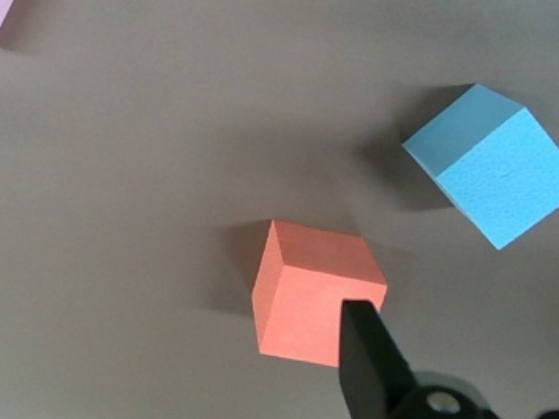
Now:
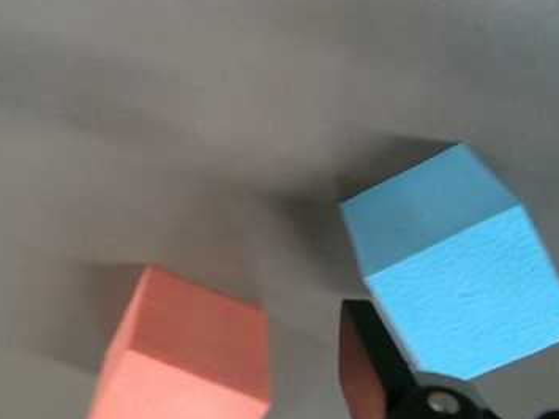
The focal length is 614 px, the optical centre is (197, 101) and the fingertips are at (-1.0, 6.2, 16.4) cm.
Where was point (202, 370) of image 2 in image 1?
[335, 271]
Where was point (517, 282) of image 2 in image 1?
[535, 159]
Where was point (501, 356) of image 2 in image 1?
[538, 212]
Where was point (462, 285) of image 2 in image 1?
[500, 169]
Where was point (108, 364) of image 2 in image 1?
[261, 291]
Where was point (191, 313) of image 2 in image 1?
[313, 241]
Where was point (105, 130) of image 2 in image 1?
[226, 125]
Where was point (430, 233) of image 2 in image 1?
[471, 140]
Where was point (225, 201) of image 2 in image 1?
[319, 159]
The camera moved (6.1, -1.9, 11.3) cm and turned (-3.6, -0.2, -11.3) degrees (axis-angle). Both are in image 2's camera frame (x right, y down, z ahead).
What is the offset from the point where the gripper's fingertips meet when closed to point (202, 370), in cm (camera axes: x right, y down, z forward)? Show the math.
In image 1: (335, 271)
Lens distortion: small
With the camera's turn undone = (335, 271) rotated by (3.6, 0.2, 11.3) degrees = (303, 254)
Parallax in y = 254 - 370 = -116 px
Pixels from centre = 254 - 101 = 153 px
Depth = (focal length * move down - pixels from centre * move ahead) / parallax = (614 * (-1.9) - 153 * 11.3) / (-116) = (-1166.6 - 1728.9) / (-116) = -2895.5 / (-116) = 25.0 cm
Right of the camera = (x - centre x) * depth / focal length = (202 - 197) * 25.0 / 614 = 0.2 cm
Down from the camera = (y - centre y) * depth / focal length = (370 - 101) * 25.0 / 614 = 11.0 cm
From the fingertips = (right, down, depth) - fingertips = (0.2, 11.0, 25.0) - (-1.0, 6.2, 16.4) = (1.2, 4.8, 8.6) cm
Between the fingers? no
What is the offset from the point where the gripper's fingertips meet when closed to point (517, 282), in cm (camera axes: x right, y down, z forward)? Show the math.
In image 1: (535, 159)
Lens distortion: small
With the camera's turn undone = (535, 159) rotated by (3.6, 0.2, 11.3) degrees = (521, 185)
Parallax in y = 185 - 282 = -97 px
Pixels from centre = 185 - 101 = 84 px
Depth = (focal length * move down - pixels from centre * move ahead) / parallax = (614 * (-1.9) - 84 * 11.3) / (-97) = (-1166.6 - 949.2) / (-97) = -2115.8 / (-97) = 21.8 cm
Right of the camera = (x - centre x) * depth / focal length = (517 - 197) * 21.8 / 614 = 11.4 cm
Down from the camera = (y - centre y) * depth / focal length = (282 - 101) * 21.8 / 614 = 6.4 cm
From the fingertips = (right, down, depth) - fingertips = (11.4, 6.4, 21.8) - (-1.0, 6.2, 16.4) = (12.4, 0.2, 5.4) cm
Between the fingers? no
